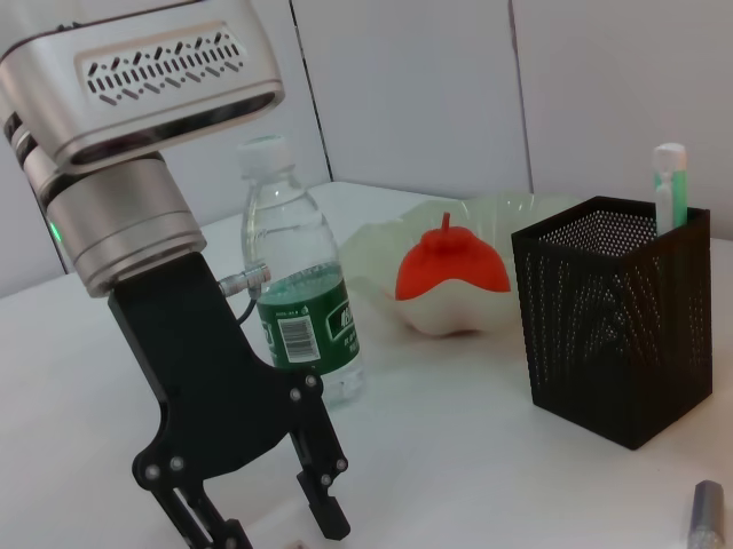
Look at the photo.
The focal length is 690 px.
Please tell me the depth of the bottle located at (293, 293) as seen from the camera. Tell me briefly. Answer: About 42.6 cm from the camera.
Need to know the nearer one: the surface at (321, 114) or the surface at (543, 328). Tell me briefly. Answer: Closer: the surface at (543, 328)
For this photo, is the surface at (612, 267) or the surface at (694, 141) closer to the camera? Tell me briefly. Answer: Should be the surface at (612, 267).
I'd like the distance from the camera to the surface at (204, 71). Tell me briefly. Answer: The surface at (204, 71) sits about 24.1 cm away.
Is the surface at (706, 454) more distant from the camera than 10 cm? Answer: yes
